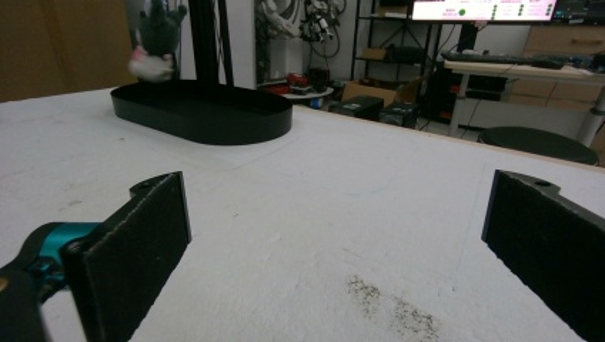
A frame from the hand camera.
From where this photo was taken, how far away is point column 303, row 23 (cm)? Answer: Around 289.2 cm.
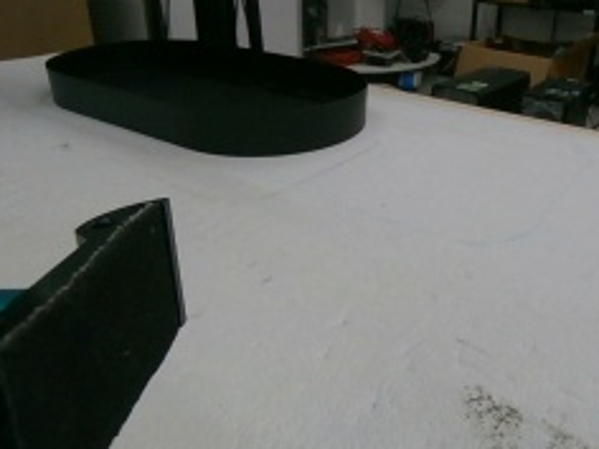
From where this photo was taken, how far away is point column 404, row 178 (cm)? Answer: Around 32.7 cm.
